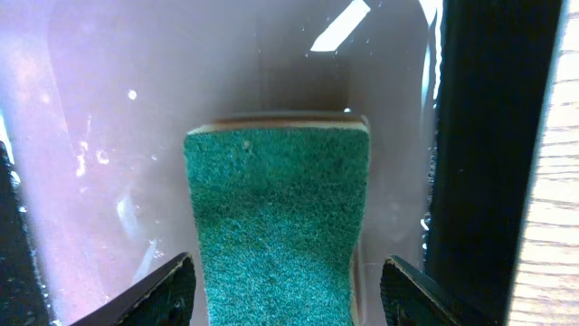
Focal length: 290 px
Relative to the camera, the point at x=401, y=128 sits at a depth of 10.9 cm.
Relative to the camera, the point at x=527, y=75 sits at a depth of 7.4 cm.
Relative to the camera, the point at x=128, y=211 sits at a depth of 12.4 cm.
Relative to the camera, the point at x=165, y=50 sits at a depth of 10.7 cm.
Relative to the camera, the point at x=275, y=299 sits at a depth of 9.8 cm.
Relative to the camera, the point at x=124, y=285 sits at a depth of 13.2 cm.
